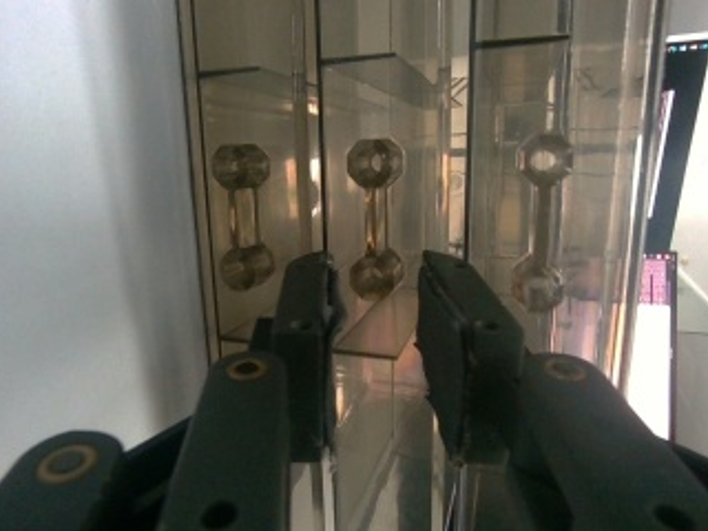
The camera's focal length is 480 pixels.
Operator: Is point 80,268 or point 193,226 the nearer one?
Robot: Point 80,268.
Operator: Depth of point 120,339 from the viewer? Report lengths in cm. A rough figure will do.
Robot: 11 centimeters.
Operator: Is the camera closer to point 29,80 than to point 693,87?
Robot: Yes.
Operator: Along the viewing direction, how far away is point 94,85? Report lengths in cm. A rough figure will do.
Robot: 10 centimeters.
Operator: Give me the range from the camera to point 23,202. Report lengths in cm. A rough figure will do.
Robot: 9 centimeters.
